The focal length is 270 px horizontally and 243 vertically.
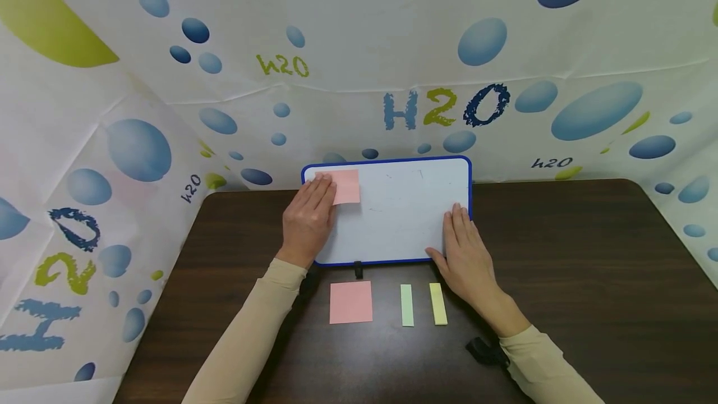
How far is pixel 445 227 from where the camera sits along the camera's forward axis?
0.47 m

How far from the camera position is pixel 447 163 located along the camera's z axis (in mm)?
468

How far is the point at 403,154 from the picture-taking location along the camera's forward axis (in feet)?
1.76

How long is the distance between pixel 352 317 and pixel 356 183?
260 millimetres

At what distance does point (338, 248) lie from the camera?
1.618 feet

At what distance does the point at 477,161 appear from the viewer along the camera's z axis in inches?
24.26

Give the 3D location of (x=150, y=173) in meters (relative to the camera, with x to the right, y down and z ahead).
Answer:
(-0.408, -0.058, 0.507)

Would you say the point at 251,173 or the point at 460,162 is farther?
the point at 251,173

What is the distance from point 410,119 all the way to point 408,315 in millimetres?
371

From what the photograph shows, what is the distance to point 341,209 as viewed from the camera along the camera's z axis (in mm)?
483

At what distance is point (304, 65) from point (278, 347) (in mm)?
499

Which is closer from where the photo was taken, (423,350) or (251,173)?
(423,350)

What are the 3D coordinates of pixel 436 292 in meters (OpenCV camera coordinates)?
(0.125, 0.183, 0.483)

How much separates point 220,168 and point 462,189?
1.851ft

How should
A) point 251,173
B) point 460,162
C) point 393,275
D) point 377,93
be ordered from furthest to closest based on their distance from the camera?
point 251,173 → point 393,275 → point 460,162 → point 377,93

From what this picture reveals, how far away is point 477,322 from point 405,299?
0.13 metres

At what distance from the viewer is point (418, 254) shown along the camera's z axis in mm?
499

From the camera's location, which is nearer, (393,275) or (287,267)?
(287,267)

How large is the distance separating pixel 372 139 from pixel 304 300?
1.158ft

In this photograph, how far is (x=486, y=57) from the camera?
0.36 m

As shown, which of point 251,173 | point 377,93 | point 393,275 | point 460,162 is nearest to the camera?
point 377,93

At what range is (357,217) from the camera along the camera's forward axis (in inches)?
19.24

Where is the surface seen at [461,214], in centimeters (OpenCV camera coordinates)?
(16.8, 2.7, 47.5)
